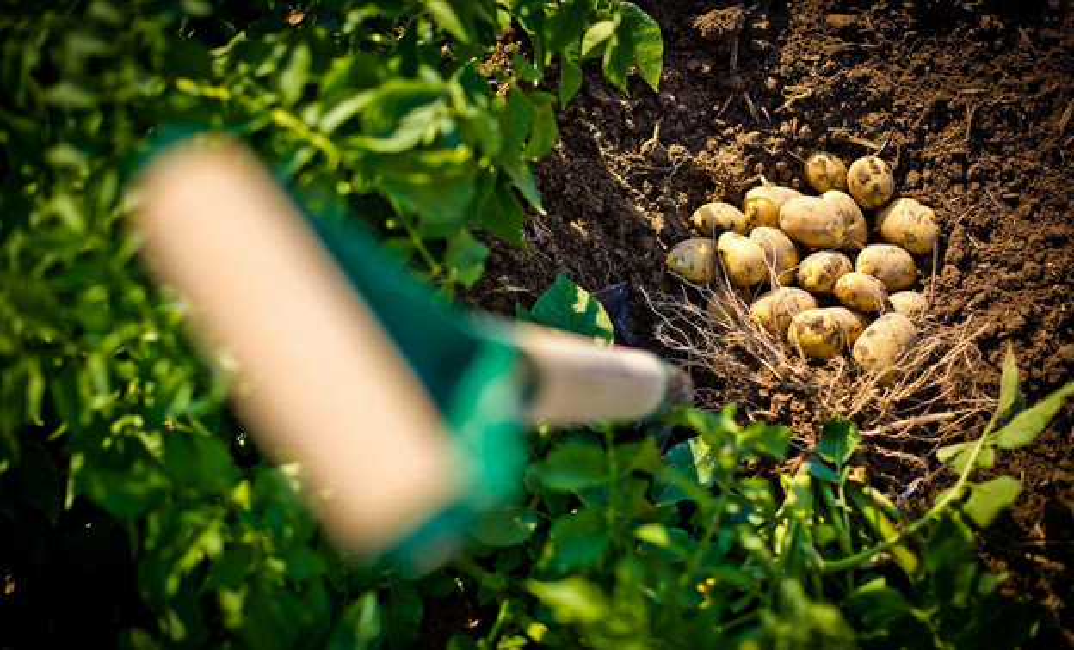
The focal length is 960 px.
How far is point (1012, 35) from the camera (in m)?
1.17
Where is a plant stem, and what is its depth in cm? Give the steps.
Position in the image: (925, 516)
Opposite edges: (825, 571), (993, 427)
Span in the image = √((993 - 825)² + (571 - 427)²) = 221 px
Actual span ≈ 19.3 cm
Depth = focal length × actual span / span in the image = 960 × 19.3 / 221 = 83.8 cm
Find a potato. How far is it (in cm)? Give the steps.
Position in the image: (885, 346)
Opposite edges: (871, 372), (902, 315)
Span in the image = √((902 - 871)² + (372 - 315)²) = 65 px
Actual span ≈ 7.1 cm
Depth = focal length × actual span / span in the image = 960 × 7.1 / 65 = 104.9 cm
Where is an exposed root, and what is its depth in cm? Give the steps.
Position in the image: (825, 386)
Opposite edges: (656, 334), (987, 413)
Span in the image = √((987 - 656)² + (413 - 334)²) = 340 px
Actual span ≈ 38.0 cm
Depth = focal length × actual span / span in the image = 960 × 38.0 / 340 = 107.3 cm
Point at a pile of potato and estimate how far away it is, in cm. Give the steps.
Position in the image: (820, 260)
Opposite edges: (675, 246), (923, 298)
Span in the image = √((923 - 675)² + (298 - 246)²) = 253 px
Actual span ≈ 29.3 cm
Depth = focal length × actual span / span in the image = 960 × 29.3 / 253 = 111.2 cm
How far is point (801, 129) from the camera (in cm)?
118.0
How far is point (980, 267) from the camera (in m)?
1.10
